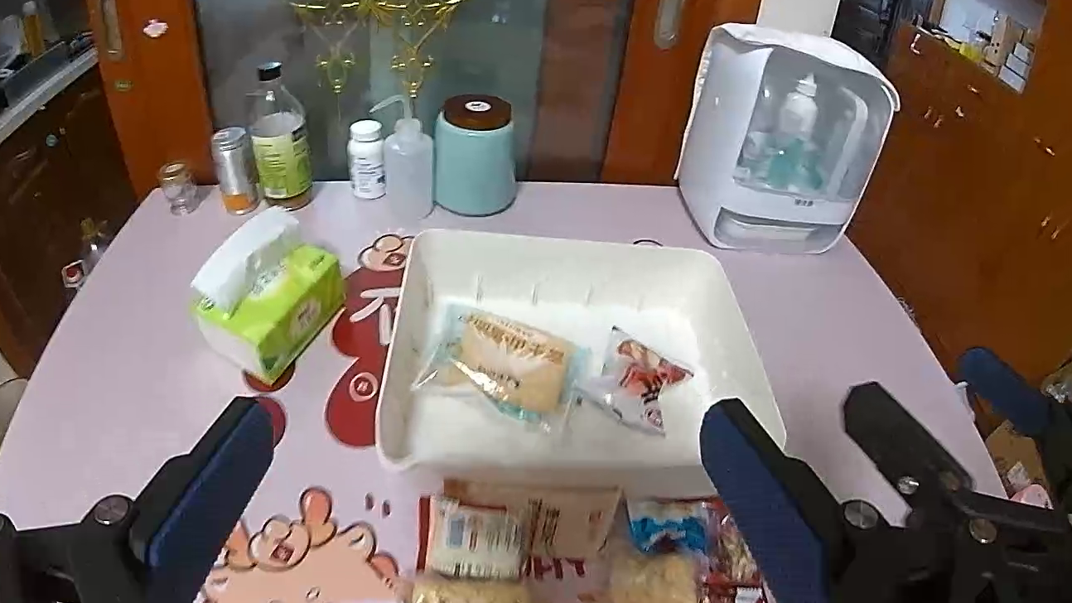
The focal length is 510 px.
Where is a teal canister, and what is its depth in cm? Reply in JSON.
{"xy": [473, 132], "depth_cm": 60.0}
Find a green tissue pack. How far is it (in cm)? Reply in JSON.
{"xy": [293, 300], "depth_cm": 44.9}
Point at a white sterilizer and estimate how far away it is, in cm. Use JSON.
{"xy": [790, 121], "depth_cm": 55.5}
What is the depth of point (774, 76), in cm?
51.9
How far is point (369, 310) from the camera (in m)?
0.535
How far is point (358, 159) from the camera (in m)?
0.650
